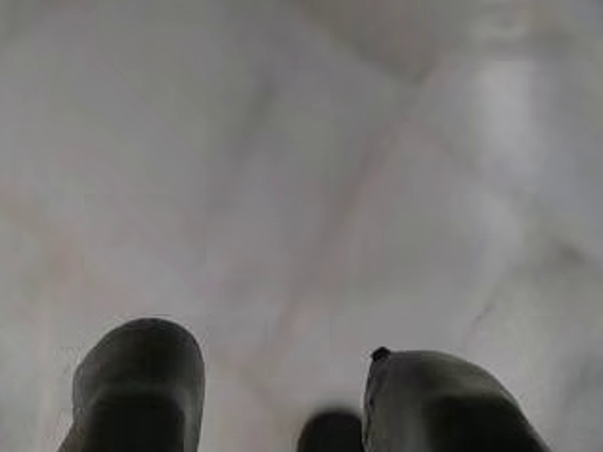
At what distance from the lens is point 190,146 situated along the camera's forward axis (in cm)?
65.7

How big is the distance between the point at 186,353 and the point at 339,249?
0.548 m

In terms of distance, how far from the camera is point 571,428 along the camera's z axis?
642 millimetres

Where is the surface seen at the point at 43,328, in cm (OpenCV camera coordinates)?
(-21.3, 8.4, 61.5)

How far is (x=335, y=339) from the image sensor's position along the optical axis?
2.091ft

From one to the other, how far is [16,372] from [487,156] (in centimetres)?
43.2

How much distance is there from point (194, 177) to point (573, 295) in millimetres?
329

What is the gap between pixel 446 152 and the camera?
0.677 metres

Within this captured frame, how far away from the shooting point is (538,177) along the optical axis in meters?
0.679

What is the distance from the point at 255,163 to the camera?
2.163 feet

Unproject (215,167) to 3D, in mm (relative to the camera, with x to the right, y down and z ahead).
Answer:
(-73, -48, 655)

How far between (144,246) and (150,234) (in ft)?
0.035

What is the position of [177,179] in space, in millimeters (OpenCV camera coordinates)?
(-105, -39, 650)

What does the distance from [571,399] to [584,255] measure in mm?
119

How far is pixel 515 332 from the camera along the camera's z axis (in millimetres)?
653

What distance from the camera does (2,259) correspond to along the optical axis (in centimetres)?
62.1

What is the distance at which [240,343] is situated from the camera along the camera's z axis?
2.064ft

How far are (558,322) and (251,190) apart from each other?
0.274 metres
